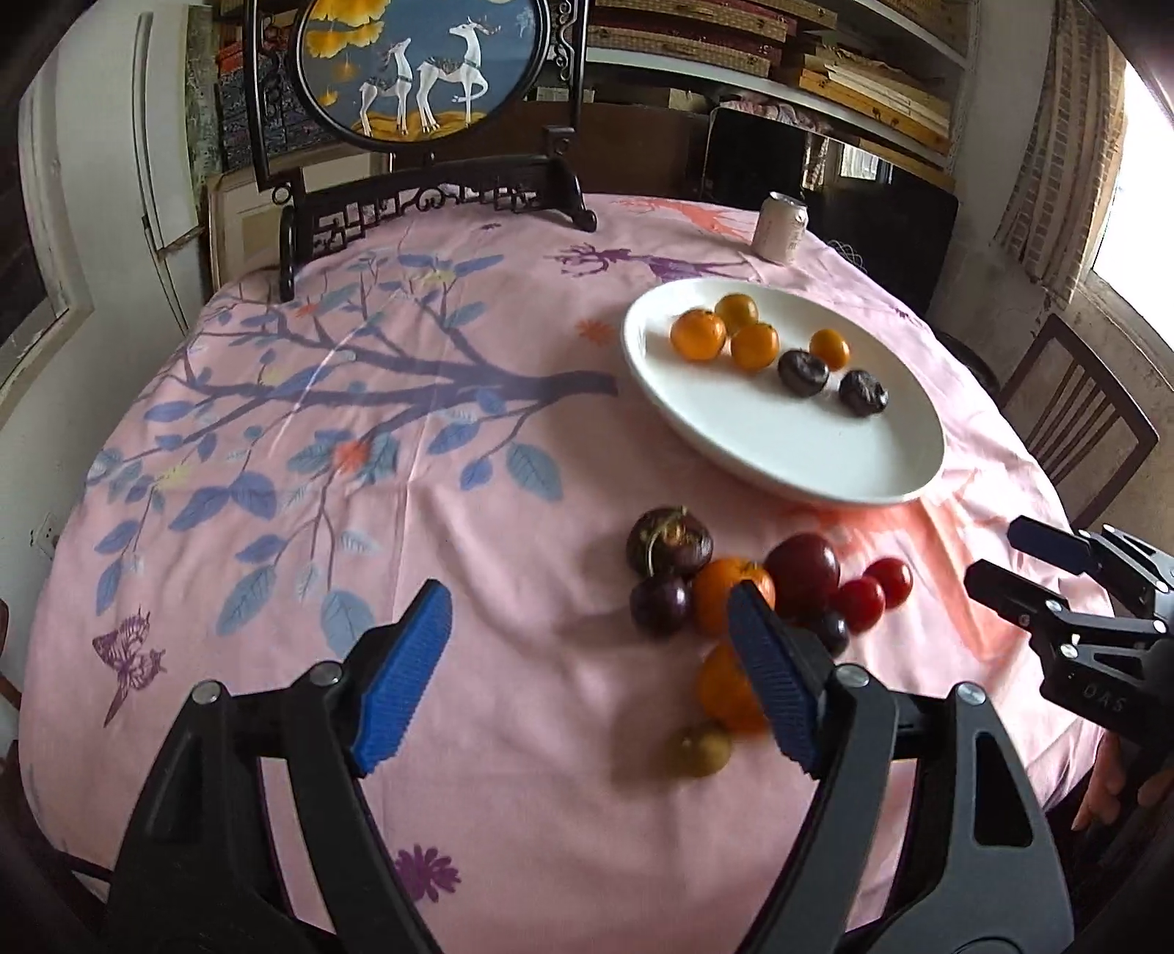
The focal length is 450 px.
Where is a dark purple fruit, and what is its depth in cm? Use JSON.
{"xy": [662, 604], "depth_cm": 17.4}
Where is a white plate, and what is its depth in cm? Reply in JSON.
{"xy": [800, 448], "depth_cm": 27.0}
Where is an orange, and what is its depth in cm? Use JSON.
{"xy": [727, 697], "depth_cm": 14.7}
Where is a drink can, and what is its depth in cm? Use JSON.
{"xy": [780, 230], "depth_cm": 48.1}
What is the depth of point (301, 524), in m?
0.20
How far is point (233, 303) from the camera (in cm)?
36.1
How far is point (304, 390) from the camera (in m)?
0.28
